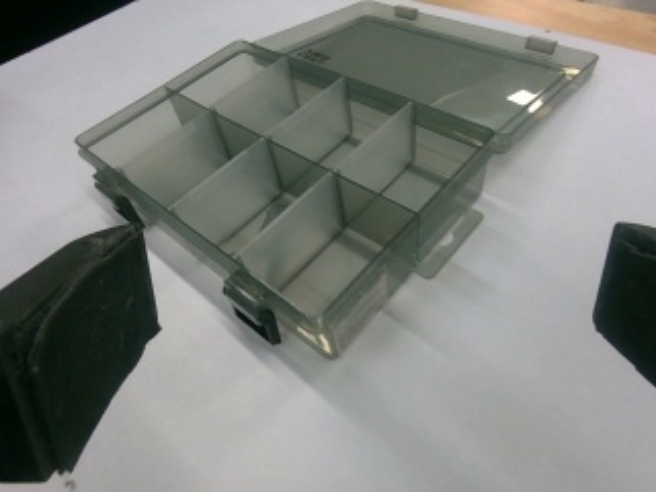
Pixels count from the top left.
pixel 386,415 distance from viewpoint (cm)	18
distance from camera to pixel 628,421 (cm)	16
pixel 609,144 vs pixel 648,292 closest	pixel 648,292
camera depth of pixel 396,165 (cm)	25
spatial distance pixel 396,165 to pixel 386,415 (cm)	14
